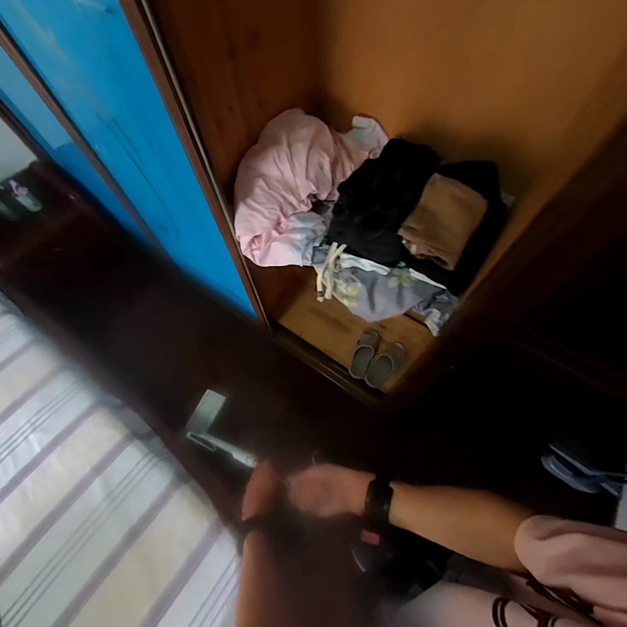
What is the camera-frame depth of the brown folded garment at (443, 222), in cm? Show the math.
Opposite edges: (460, 182), (416, 258)
Actual size parallel to the image plane ≈ 21.3 cm
Size in the image = √((460 − 416)² + (258 − 182)²) = 88 px
Focal length ≈ 290 px
Distance from the camera = focal length × actual size ÷ size in the image = 290 × 21.3 ÷ 88 = 70.2 cm
